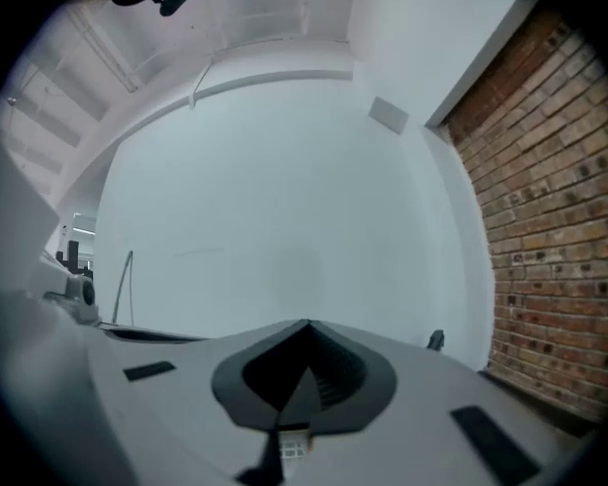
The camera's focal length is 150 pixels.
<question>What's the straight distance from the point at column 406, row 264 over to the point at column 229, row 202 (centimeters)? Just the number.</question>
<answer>83.2</answer>
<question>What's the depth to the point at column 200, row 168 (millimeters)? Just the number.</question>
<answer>674</answer>
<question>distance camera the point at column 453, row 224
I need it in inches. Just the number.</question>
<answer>18.1</answer>
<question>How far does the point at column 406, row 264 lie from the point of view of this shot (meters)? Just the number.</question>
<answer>0.586</answer>
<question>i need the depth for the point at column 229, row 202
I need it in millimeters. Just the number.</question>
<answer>639</answer>
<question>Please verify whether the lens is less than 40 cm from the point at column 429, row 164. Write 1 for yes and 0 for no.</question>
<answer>0</answer>
